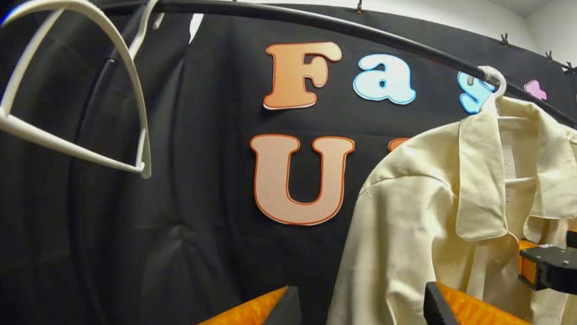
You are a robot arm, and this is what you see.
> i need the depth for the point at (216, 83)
93.7 cm
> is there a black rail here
yes
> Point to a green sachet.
I don't see the green sachet anywhere in the frame.
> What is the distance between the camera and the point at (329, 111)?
89.5 cm
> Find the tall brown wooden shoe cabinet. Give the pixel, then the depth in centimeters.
I don't see the tall brown wooden shoe cabinet anywhere in the frame.
